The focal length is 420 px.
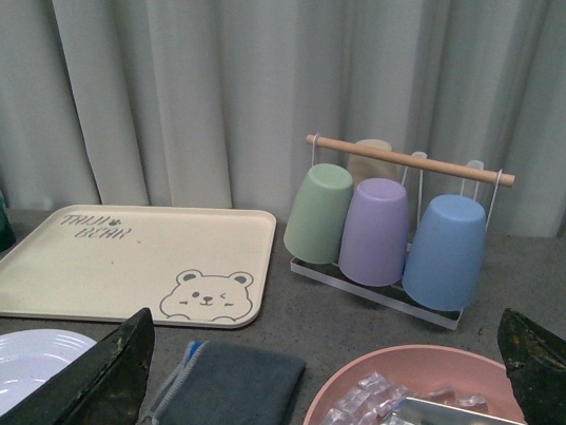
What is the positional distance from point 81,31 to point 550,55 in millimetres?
647

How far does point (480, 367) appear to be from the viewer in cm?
32.4

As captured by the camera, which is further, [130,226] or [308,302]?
[130,226]

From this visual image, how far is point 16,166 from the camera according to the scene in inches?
28.62

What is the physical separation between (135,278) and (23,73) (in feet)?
1.148

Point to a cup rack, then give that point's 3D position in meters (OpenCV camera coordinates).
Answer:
(374, 293), at (0.115, 0.102, 0.525)

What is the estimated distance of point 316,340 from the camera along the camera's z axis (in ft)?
1.563

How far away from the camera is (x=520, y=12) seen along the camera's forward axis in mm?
531

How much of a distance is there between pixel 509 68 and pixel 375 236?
0.323m

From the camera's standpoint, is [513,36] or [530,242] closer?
[513,36]

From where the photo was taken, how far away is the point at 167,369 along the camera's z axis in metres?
0.439

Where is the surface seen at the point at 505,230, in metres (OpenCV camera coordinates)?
(0.379, 0.031, 0.711)

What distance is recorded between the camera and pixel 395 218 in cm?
44.3

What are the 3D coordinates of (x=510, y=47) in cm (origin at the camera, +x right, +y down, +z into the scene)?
(29.8, -21.5, 55.2)

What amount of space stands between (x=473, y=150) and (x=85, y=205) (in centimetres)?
65.1

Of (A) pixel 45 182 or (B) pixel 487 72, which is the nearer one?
(B) pixel 487 72

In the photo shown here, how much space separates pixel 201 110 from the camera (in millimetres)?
629

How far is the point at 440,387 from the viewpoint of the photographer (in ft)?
1.107
